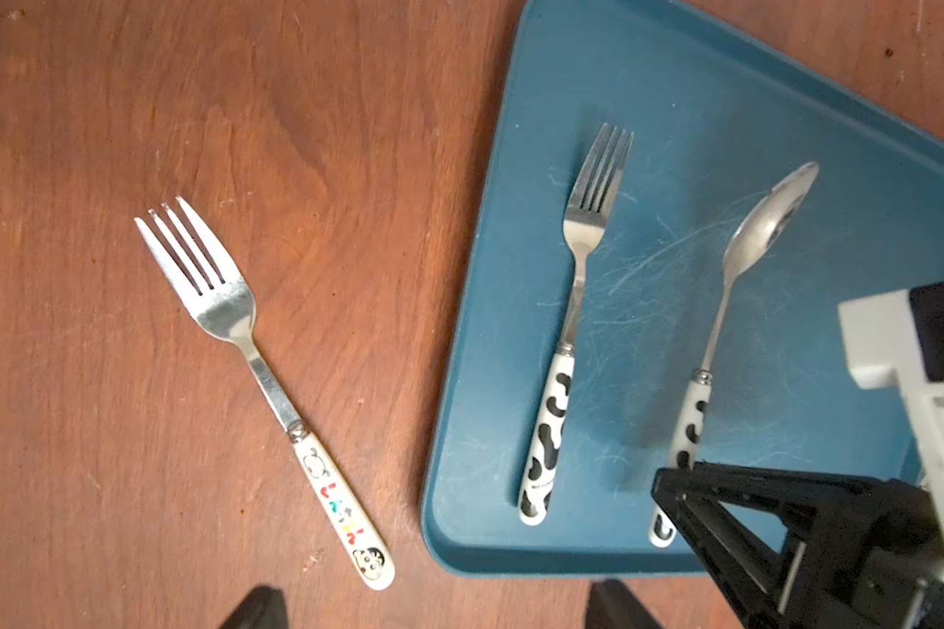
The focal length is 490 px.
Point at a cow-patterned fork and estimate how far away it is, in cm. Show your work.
Pixel: (600, 176)
Opposite edges: (520, 517), (610, 126)
Span in the image = √((610 − 520)² + (517 − 126)²) = 401 px
Physical span ≈ 18.1 cm
Depth = focal length × physical span ÷ span in the image = 490 × 18.1 ÷ 401 = 22.1 cm
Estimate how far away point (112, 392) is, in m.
0.185
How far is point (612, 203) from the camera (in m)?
0.235
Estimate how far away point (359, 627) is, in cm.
23.9
